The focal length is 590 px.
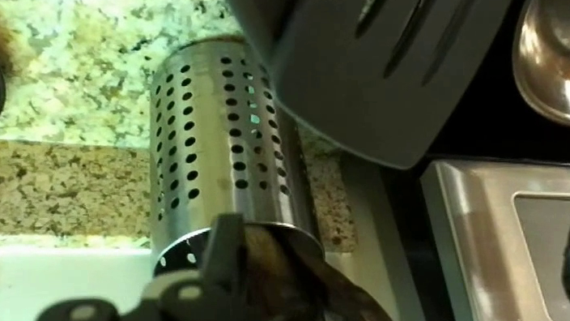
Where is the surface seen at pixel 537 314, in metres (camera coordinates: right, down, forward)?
(0.166, 0.102, 0.384)

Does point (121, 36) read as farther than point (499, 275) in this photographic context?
Yes

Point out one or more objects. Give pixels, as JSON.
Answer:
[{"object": "black spatula", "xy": [416, 16]}]

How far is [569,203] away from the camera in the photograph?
45.3 cm

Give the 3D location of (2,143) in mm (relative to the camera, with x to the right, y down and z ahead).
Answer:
(-246, -15, 525)

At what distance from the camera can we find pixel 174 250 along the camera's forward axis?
382 mm

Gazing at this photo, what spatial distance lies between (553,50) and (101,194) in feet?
1.294

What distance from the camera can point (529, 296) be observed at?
39.1 centimetres

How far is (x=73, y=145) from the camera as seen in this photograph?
0.544m

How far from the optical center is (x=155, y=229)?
0.396 meters

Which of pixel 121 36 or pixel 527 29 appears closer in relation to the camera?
pixel 527 29

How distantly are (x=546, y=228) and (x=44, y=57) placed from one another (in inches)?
15.87

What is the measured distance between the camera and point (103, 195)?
1.699ft

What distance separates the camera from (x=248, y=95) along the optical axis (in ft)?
1.443

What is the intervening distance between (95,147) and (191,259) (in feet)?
0.685

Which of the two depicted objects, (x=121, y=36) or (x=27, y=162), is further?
(x=27, y=162)

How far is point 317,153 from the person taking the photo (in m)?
0.608

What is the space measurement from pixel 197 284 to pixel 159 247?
0.274 metres
